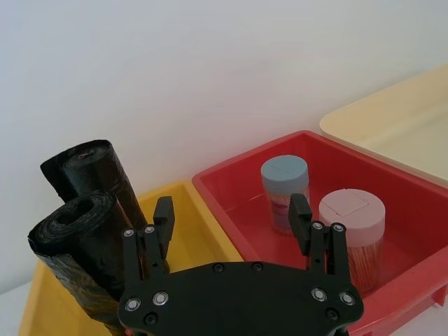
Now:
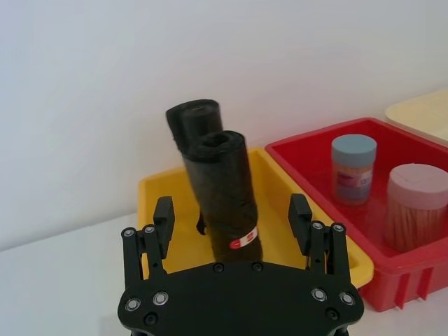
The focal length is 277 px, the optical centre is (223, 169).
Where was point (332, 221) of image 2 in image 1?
hidden
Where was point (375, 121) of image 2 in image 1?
[310, 134]
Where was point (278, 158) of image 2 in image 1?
[206, 192]
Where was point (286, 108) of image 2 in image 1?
[213, 131]
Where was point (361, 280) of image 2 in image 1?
out of view
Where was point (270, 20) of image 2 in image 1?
[176, 38]
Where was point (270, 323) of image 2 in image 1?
on the gripper
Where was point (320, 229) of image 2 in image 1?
on the gripper
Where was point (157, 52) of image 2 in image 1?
[38, 86]
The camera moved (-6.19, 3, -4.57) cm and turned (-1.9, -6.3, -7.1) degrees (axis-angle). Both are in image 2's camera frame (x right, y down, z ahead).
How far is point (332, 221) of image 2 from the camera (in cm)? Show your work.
Match in image 1: hidden, so can't triangulate
Depth ≈ 25.0 cm
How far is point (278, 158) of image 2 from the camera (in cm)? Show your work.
Match in image 1: (206, 192)
Lens distortion: small
Corrected for the turn = (206, 192) rotated by (1.9, 6.3, 7.1) degrees = (234, 182)
Shift in x = 234 - 278 = -44 px
Pixels from centre = 234 - 223 = 11 px
Depth = (focal length * move right - pixels from centre * move ahead) / shift = (277 * (-6.19) - 11 * (-4.57)) / (-44) = (-1714.63 - (-50.27)) / (-44) = -1664.36 / (-44) = 37.8 cm
